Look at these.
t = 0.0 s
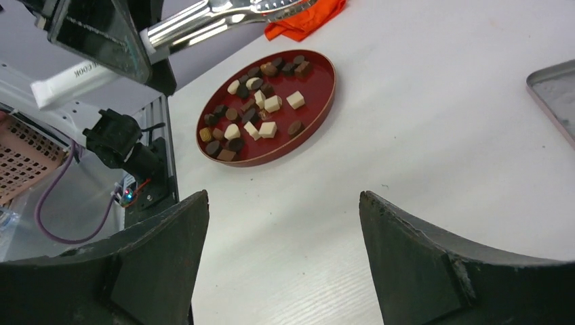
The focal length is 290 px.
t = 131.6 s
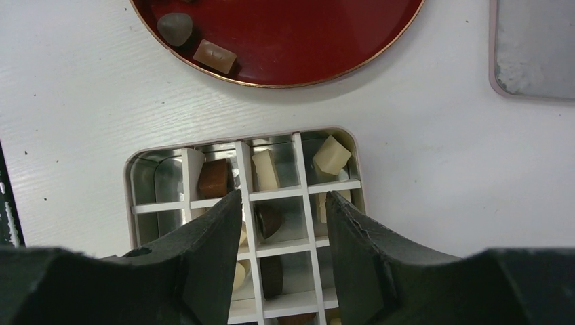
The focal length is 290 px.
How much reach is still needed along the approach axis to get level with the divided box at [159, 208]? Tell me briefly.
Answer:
Around 1.3 inches to go.
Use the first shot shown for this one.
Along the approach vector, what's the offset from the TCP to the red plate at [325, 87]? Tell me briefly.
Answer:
Approximately 14.6 inches.
